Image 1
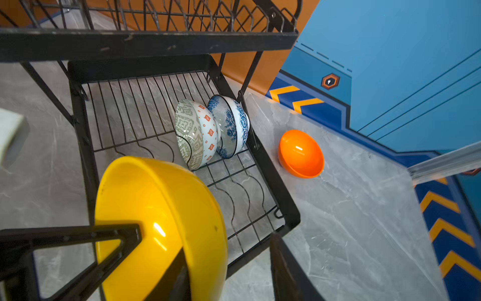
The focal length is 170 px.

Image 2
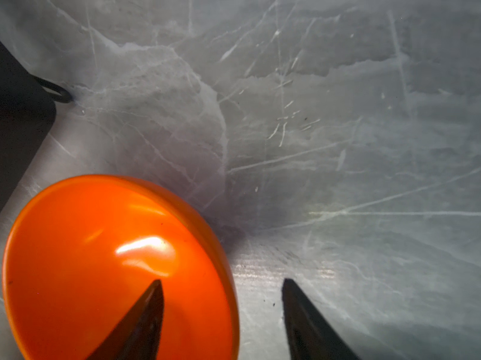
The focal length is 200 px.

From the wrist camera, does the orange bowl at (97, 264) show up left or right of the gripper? Left.
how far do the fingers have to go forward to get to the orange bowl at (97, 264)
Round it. 0.02 m.
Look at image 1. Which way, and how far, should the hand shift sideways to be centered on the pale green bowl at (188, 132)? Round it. Left 0.09 m.
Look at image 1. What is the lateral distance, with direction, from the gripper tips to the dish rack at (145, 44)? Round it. Left 0.07 m.
